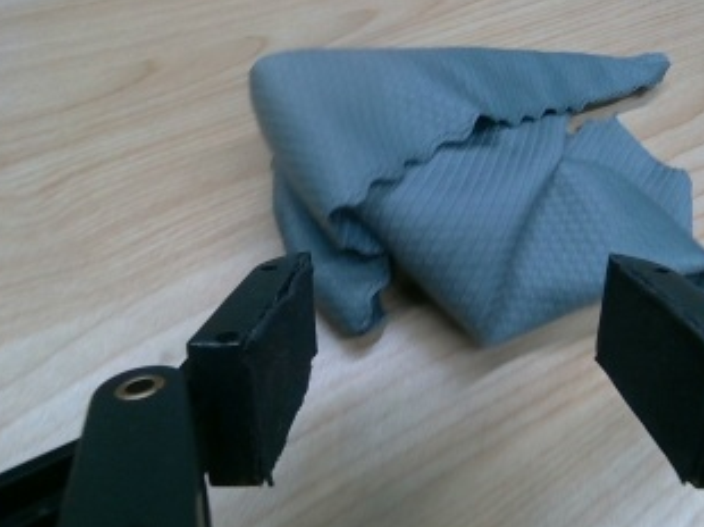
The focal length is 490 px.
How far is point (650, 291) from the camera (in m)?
0.08
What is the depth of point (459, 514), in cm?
11.3
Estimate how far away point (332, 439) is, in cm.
11.8
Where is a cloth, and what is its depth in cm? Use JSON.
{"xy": [475, 194], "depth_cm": 12.8}
